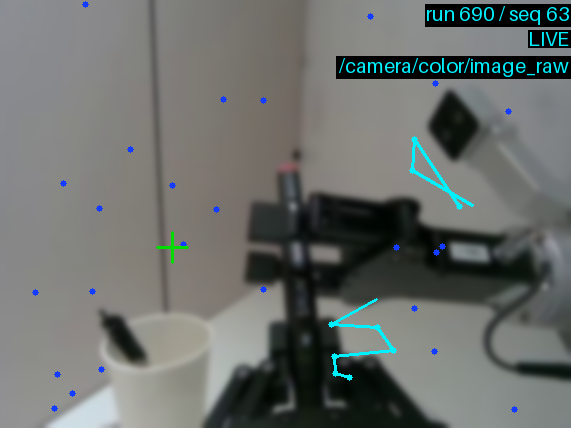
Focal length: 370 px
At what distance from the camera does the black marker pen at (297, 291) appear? 160 mm.
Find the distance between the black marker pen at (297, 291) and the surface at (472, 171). 650 mm.
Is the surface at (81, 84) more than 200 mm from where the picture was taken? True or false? True.
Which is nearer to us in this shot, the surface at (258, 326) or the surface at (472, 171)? The surface at (258, 326).
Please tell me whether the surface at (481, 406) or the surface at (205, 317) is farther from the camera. The surface at (205, 317).
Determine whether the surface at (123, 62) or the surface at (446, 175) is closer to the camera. The surface at (123, 62).
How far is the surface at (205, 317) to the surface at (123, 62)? 379 mm.
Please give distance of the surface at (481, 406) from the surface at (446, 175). 425 mm.
